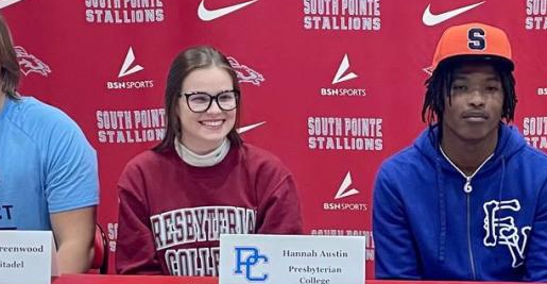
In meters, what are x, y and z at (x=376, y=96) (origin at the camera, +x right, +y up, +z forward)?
(0.43, 0.19, 3.49)

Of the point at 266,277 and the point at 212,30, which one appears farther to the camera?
the point at 212,30

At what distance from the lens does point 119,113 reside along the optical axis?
3.61 metres

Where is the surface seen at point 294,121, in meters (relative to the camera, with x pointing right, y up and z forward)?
(0.09, 0.09, 3.55)

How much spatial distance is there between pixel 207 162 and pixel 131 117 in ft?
5.18

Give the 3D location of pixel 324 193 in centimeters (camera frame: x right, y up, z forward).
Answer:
(22, -22, 361)

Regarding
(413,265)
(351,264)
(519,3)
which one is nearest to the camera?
(351,264)

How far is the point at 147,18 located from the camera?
3.51m

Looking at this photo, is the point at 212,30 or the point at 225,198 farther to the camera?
the point at 212,30

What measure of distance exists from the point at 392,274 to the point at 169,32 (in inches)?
73.9

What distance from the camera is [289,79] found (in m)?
3.51

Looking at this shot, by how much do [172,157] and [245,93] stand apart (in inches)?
55.9

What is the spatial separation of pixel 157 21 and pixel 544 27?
158cm

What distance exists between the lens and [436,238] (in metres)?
1.99

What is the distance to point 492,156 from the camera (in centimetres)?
203

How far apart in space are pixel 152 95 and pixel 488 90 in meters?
1.91

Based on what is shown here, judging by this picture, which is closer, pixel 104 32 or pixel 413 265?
pixel 413 265

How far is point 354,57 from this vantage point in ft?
11.3

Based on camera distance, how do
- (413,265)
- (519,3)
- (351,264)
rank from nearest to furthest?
1. (351,264)
2. (413,265)
3. (519,3)

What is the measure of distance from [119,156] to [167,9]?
659 millimetres

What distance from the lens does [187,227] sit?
6.86 ft

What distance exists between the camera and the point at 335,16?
343cm

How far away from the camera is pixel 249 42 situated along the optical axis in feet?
11.4
